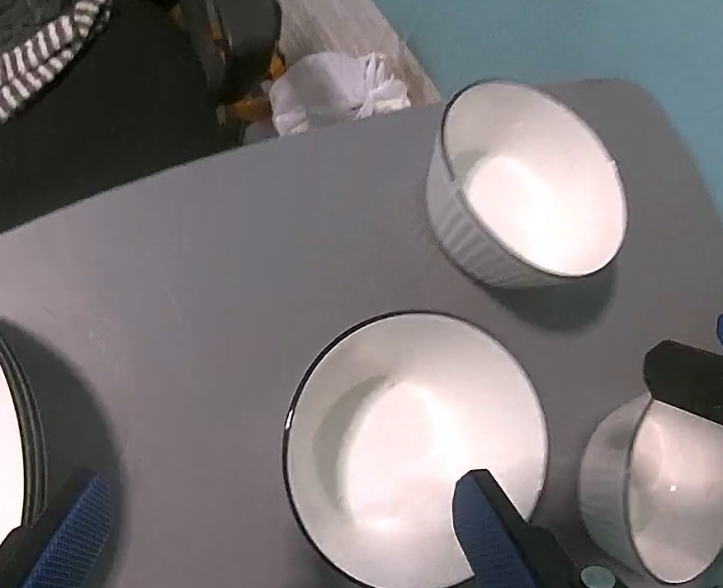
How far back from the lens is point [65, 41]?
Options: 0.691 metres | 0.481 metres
0.481 metres
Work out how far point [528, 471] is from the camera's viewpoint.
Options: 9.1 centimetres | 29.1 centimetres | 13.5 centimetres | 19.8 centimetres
19.8 centimetres
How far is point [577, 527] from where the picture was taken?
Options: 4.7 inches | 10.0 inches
10.0 inches
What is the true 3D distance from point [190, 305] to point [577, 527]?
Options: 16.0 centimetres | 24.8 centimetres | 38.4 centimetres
24.8 centimetres
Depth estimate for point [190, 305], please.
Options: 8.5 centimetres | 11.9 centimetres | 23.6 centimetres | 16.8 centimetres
23.6 centimetres
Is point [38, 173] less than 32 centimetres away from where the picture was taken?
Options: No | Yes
No
